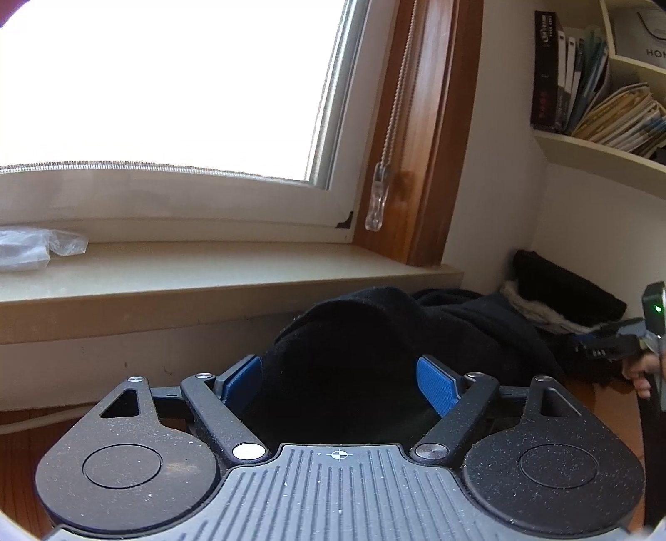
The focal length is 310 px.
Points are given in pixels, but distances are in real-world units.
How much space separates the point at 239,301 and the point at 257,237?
156 mm

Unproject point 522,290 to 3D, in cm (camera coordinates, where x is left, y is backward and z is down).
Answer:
(-43.5, -65.7, 1.1)

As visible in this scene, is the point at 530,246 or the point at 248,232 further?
the point at 530,246

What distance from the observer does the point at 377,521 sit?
4.1 cm

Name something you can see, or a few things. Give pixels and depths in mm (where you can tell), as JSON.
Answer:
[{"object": "crumpled clear plastic bag", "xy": [38, 248]}, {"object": "windowsill", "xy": [208, 275], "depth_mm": 222}, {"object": "shelf", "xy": [600, 154]}]

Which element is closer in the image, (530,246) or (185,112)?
(185,112)

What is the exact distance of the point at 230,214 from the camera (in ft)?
1.061

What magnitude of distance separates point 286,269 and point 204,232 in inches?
4.42

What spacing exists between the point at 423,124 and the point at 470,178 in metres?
0.146

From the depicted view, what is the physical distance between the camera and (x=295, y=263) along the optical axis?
0.301 m

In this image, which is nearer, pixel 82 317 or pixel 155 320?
pixel 82 317

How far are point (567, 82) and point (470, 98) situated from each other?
1.515 feet

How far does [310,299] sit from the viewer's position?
265mm

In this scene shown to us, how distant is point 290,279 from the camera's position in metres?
0.256

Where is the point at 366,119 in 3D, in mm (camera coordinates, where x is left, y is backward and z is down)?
(-34, -392, -236)

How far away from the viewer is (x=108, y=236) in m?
0.235

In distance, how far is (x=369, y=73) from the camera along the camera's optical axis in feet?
1.205

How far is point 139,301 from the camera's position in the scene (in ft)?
0.545
